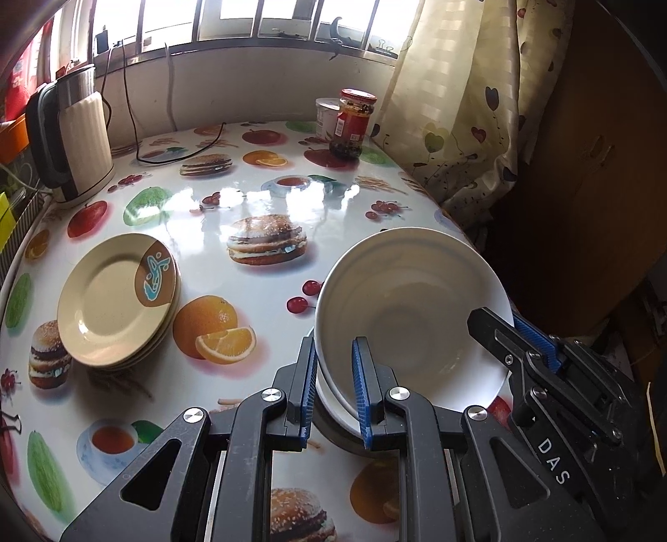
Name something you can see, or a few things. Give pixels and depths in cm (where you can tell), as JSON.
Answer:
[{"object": "white bowl", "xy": [412, 321], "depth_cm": 16.0}, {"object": "curtain", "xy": [466, 104]}, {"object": "cream kettle", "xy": [70, 138]}, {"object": "white tub", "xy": [327, 114], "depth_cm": 44.0}, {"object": "red-lidded jar", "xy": [352, 124], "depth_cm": 40.0}]

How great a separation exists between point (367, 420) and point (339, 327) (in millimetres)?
67

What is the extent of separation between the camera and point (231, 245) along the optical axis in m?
0.275

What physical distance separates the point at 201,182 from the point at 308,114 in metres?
0.394

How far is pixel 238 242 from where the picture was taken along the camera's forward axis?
279 millimetres

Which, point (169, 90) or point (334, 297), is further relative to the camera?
point (169, 90)

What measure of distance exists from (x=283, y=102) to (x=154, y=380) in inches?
25.07

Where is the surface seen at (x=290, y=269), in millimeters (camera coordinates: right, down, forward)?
(-44, -11, 271)

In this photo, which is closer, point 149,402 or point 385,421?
point 385,421

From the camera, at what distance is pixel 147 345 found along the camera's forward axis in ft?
0.543

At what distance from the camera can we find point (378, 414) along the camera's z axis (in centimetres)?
7.2

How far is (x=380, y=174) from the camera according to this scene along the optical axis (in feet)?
1.466

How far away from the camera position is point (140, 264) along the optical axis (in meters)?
0.205

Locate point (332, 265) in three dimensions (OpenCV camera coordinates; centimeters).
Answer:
(0.1, -1.6, 28.6)

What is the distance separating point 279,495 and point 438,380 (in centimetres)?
14.7

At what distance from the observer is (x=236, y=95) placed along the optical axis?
1.522ft

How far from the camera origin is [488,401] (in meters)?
0.109
